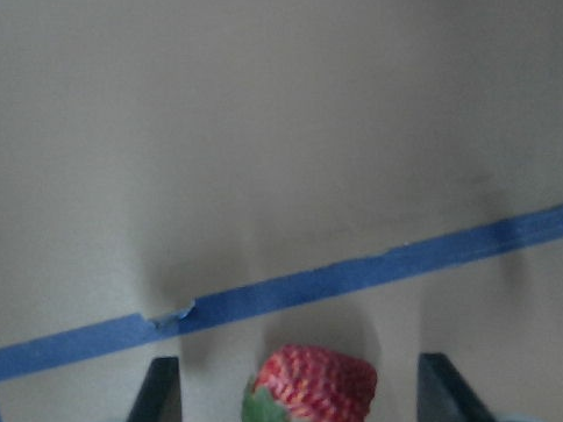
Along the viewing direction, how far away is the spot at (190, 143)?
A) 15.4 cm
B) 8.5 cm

A)

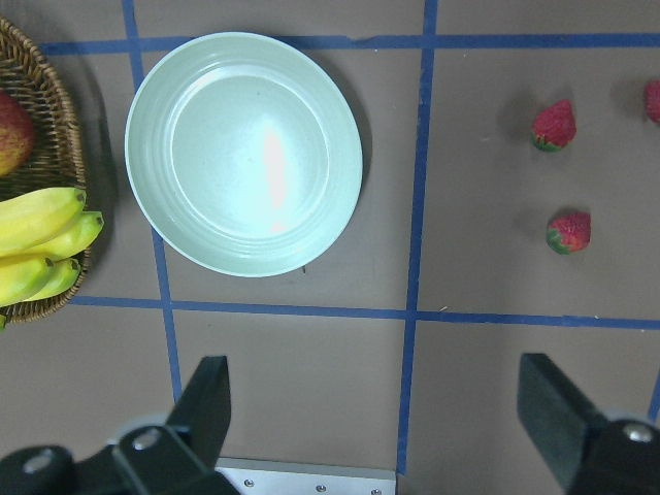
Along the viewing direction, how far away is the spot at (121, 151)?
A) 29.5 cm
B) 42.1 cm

B)

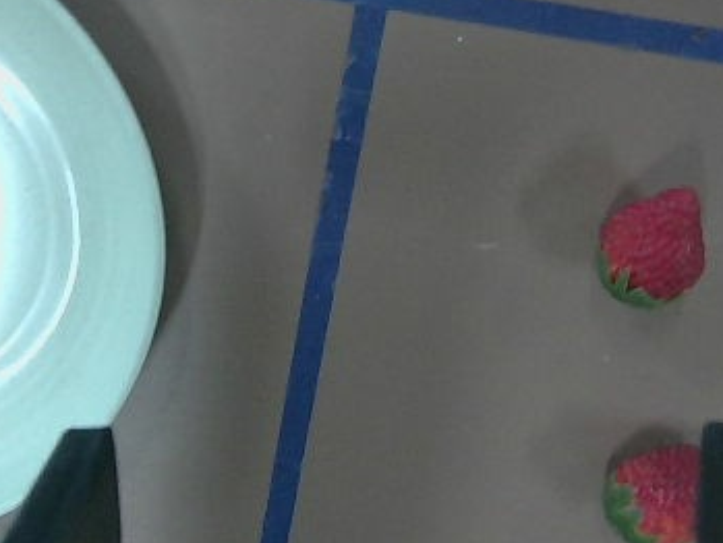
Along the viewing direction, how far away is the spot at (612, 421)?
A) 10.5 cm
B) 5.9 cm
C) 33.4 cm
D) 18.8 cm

C)

